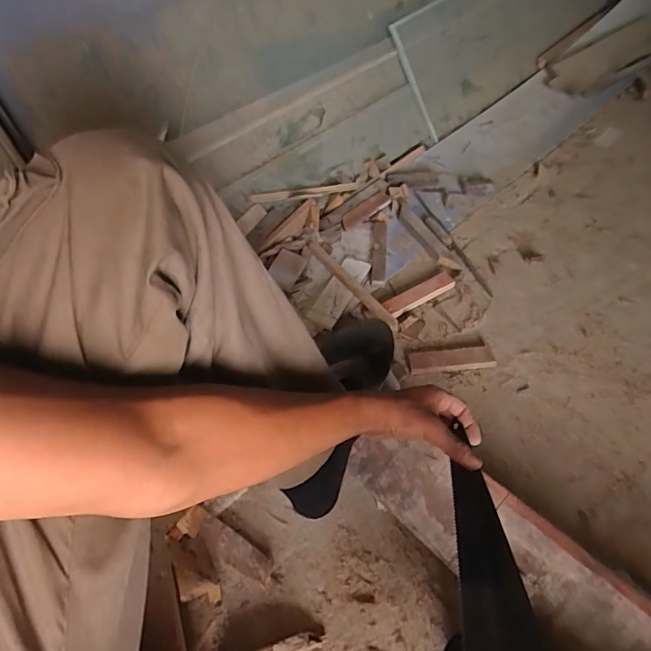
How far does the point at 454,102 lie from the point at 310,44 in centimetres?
42.8

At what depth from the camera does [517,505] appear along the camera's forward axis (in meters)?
0.555

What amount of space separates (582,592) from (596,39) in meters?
1.549

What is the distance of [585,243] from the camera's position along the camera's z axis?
957mm

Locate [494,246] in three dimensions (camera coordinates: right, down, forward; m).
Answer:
(0.361, -0.170, 0.957)

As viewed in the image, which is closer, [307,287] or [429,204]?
[307,287]

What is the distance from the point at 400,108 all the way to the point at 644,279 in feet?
2.191

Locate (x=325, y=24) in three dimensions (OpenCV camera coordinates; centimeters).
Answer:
(0.1, -65.7, 97.6)

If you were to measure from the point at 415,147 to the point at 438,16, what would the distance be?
35.4cm

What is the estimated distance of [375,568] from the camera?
0.620 meters

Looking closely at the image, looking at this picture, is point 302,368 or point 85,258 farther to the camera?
point 302,368

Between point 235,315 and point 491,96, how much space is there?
1212 mm

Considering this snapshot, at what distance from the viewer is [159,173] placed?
0.898 ft

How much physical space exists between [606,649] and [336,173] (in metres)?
0.928

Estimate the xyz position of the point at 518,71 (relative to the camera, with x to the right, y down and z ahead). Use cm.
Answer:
(57.3, -75.8, 133.2)

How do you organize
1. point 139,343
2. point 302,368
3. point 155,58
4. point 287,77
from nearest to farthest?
point 139,343 < point 302,368 < point 155,58 < point 287,77

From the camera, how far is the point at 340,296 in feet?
2.904

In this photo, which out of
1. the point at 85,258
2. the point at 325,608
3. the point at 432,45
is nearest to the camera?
the point at 85,258

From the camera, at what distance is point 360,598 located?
1.972ft

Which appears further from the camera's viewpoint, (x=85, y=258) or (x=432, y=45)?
(x=432, y=45)

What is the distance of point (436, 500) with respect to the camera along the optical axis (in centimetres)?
58.7

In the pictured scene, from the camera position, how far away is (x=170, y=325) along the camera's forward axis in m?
0.300

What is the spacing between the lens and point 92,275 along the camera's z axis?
0.266m
